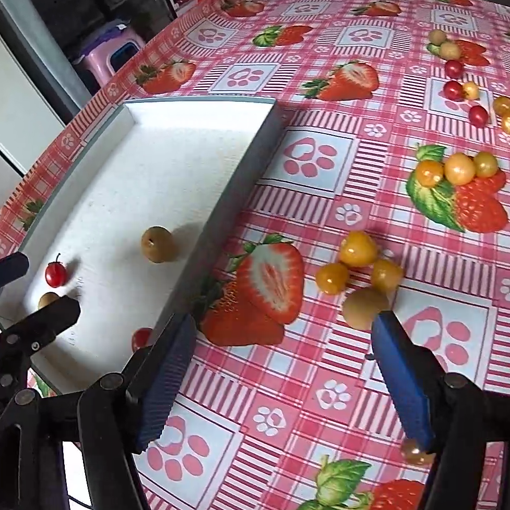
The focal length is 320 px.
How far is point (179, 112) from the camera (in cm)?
31.9
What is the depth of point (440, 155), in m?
0.239
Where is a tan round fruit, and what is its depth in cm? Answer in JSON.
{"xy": [361, 306], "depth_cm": 17.3}
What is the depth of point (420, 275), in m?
0.193
